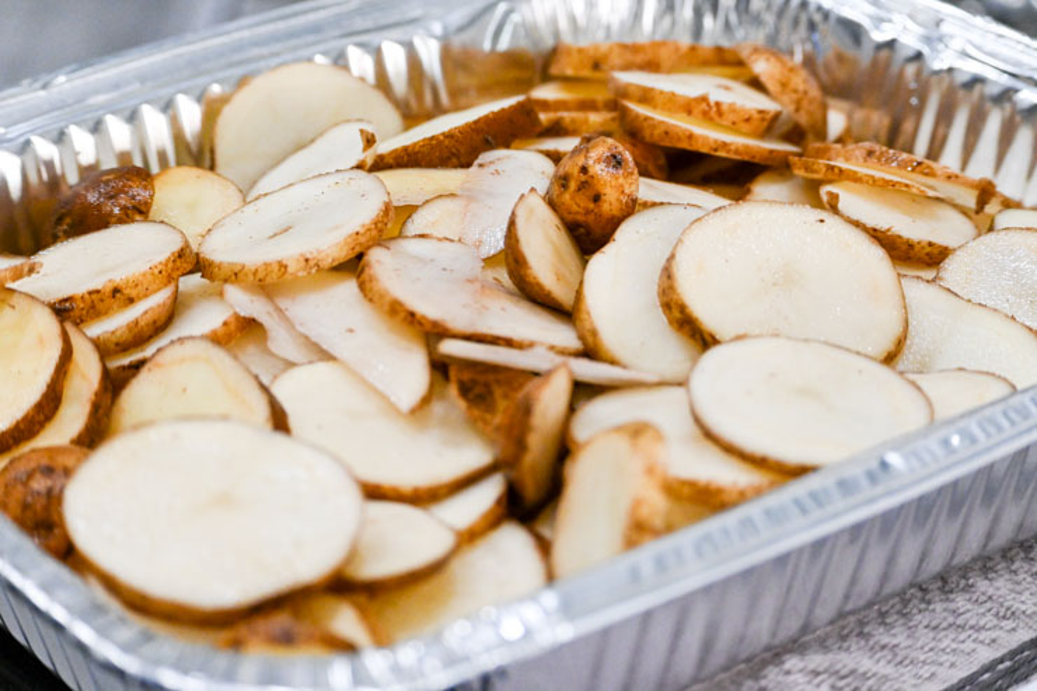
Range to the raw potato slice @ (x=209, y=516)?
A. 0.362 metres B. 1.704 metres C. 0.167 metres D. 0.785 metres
A. 0.362 metres
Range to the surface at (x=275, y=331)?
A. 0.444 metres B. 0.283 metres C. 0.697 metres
A. 0.444 metres
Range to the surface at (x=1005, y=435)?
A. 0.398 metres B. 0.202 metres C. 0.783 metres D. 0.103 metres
A. 0.398 metres
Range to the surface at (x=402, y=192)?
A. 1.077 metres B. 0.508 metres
B. 0.508 metres
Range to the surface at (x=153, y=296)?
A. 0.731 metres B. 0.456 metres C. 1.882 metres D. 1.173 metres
B. 0.456 metres
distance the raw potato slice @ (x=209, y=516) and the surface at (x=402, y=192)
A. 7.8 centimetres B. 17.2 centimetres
B. 17.2 centimetres
